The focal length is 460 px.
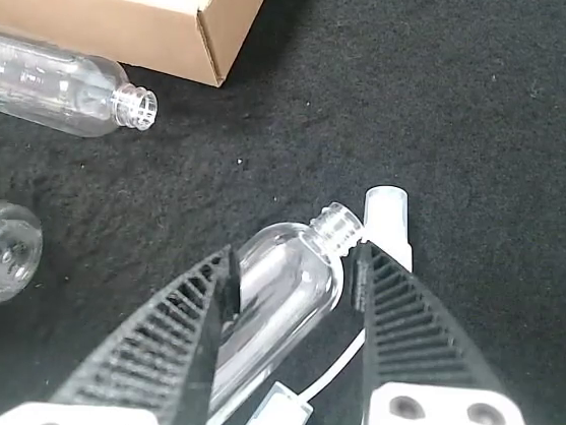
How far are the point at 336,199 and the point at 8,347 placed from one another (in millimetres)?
149

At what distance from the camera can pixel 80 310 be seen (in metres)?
0.194

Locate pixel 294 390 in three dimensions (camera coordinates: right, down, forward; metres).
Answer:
(0.004, 0.068, 0.176)

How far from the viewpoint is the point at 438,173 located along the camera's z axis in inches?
7.82

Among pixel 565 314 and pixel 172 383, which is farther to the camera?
pixel 565 314

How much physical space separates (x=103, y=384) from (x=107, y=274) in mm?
110

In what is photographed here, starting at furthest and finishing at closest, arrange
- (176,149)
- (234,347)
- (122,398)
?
(176,149)
(234,347)
(122,398)

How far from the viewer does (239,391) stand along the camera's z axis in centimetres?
16.0

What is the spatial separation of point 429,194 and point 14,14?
0.721 ft

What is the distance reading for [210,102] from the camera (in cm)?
22.4

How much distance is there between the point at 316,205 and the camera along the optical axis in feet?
0.653

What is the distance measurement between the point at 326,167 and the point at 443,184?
51 mm

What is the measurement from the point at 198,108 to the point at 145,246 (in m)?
0.072

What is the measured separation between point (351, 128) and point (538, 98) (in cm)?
8.6

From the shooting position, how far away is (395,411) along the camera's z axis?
0.079 metres

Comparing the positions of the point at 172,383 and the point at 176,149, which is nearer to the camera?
the point at 172,383

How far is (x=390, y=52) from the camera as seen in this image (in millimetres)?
224

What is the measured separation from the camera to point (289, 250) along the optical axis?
16.8 centimetres

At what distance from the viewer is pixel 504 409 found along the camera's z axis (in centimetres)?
7.6

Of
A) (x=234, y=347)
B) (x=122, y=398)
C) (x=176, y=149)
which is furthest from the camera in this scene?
(x=176, y=149)

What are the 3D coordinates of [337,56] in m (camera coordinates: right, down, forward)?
(0.027, -0.077, 0.226)

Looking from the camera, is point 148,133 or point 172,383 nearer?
point 172,383

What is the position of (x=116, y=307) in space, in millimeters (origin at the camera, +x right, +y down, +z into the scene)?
(-69, 39, 193)
